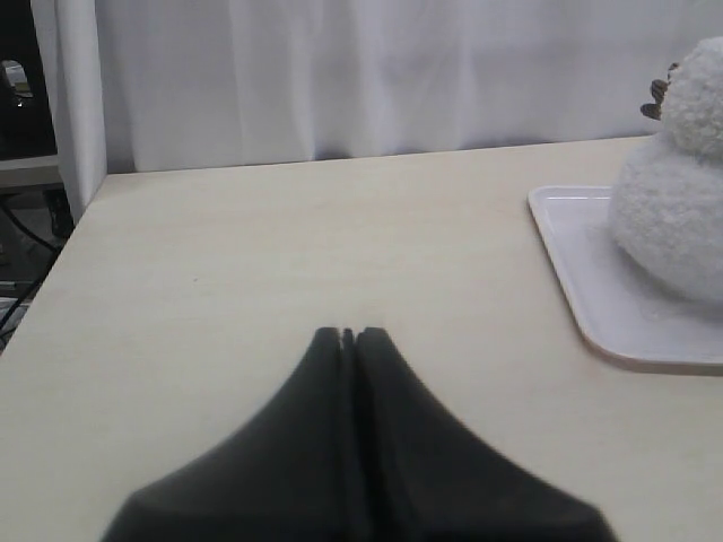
Measured from the camera, point x=104, y=394 is 14.9 in away.
The Euclidean distance from point x=123, y=474 to the snowman at x=679, y=180 measures 15.4 in.
Along the camera's viewing axis, the snowman at x=679, y=180 is 14.6 in out.
The straight-line distance between point x=86, y=173 and point x=150, y=459 is 15.8 in.
Seen from the camera, of point x=151, y=104 and point x=123, y=474 the further one is point x=151, y=104.
Of the pair point x=424, y=188 and point x=150, y=459, the one farther out is point x=424, y=188.
In camera coordinates, point x=86, y=173 has a depth of 24.5 in.
